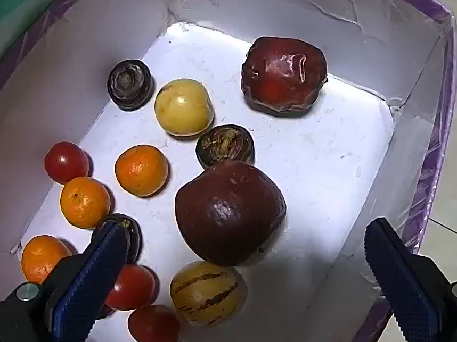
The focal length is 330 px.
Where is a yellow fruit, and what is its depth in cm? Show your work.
Position in the image: (183, 107)
Endpoints: (173, 79), (193, 137)
Size in the image = √((193 − 173)² + (137 − 79)²) = 61 px
True size ≈ 4.6 cm
Depth = focal length × true size ÷ size in the image = 330 × 4.6 ÷ 61 = 24.9 cm
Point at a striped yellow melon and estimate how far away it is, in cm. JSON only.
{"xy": [209, 292], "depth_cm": 17.7}
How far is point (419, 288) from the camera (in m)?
0.068
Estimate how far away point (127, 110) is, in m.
0.277
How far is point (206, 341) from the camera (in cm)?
19.8
